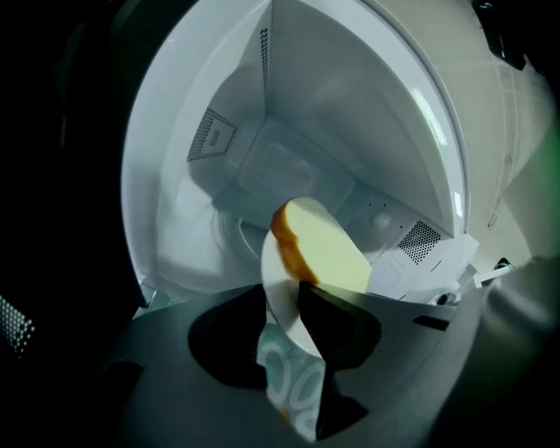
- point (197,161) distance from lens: 12.9 cm
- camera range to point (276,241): 10.9 cm
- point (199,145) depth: 11.3 cm
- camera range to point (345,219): 31.4 cm
